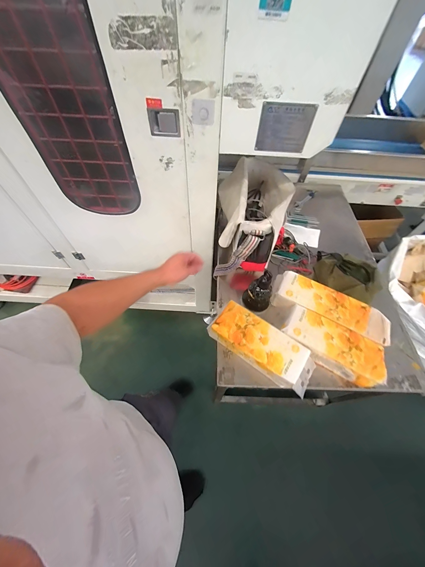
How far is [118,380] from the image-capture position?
1.682 m

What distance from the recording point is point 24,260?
1.229 meters

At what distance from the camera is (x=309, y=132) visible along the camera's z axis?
2.031ft

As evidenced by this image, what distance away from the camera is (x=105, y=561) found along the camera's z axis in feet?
0.664

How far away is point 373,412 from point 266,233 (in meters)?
1.924

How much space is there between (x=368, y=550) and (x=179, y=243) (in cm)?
165.1

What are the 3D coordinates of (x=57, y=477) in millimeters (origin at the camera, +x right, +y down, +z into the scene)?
(-140, 176, 204)

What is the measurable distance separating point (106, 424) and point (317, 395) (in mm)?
1411

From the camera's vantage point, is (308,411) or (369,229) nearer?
(308,411)

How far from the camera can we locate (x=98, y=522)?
0.701 feet

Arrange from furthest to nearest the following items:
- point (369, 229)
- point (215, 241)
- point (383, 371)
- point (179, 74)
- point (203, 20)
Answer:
point (369, 229)
point (215, 241)
point (383, 371)
point (179, 74)
point (203, 20)

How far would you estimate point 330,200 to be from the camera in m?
1.400

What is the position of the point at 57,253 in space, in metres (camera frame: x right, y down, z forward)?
(-0.780, -0.151, 1.135)

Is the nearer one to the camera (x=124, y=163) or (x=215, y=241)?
(x=124, y=163)

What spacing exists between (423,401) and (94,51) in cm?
265.8

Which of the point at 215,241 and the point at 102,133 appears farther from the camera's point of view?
the point at 215,241

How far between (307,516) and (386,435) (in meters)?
0.893

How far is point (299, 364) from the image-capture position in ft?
2.290

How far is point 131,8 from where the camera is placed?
0.452 m

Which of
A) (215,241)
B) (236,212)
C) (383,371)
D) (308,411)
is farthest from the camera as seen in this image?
(308,411)

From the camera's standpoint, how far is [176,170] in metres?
0.741

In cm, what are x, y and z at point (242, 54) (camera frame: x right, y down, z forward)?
(6.6, -50.3, 49.6)

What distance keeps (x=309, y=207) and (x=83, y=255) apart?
137.3cm
